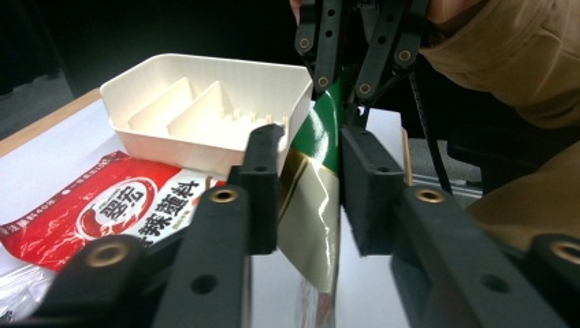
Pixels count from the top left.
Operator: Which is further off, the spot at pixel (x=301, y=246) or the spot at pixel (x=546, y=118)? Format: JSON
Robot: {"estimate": "spot at pixel (x=546, y=118)"}
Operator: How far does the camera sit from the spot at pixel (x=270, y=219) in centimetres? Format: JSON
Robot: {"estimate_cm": 8.7}
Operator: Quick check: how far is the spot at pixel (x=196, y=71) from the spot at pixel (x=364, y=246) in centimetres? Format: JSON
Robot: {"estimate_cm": 40.2}
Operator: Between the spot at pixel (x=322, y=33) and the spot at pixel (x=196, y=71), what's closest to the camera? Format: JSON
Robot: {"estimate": "spot at pixel (x=322, y=33)"}
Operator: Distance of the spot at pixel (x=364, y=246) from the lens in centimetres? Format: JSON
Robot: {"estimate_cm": 9.0}
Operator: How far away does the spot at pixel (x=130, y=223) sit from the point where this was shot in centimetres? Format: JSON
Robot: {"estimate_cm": 29.1}
